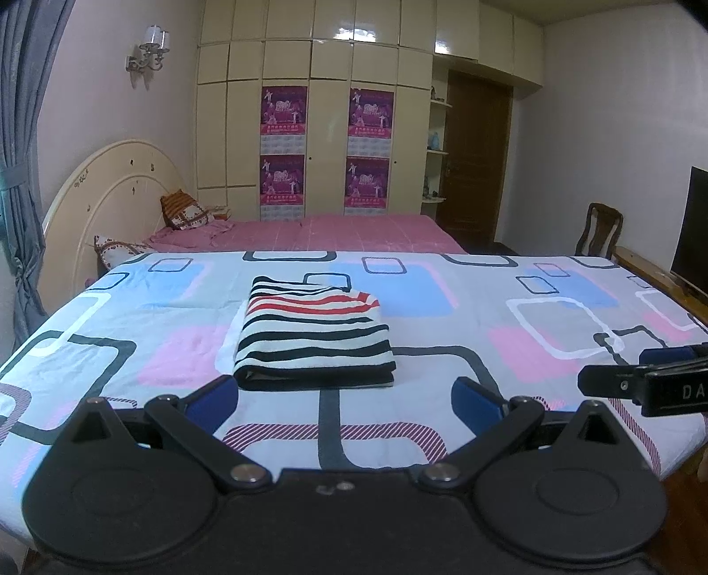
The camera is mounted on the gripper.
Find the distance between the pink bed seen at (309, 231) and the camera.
The depth at the pink bed seen at (309, 231) is 2.0 m.
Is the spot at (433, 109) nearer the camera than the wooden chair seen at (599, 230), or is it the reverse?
The spot at (433, 109) and the wooden chair seen at (599, 230) differ in depth, and the closer of them is the wooden chair seen at (599, 230).
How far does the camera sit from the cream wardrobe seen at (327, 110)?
From the look of it, the cream wardrobe seen at (327, 110) is 2.4 m from the camera.
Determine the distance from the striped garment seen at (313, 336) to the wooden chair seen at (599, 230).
The straight-line distance between the striped garment seen at (313, 336) and the wooden chair seen at (599, 230) is 2.7 m.
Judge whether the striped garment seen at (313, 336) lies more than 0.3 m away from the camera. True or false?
true
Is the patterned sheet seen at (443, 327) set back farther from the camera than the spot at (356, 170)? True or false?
false
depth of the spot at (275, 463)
The estimated depth of the spot at (275, 463) from the camera is 0.3 m.
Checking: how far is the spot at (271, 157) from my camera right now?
The z-distance from the camera to the spot at (271, 157) is 2.5 m.
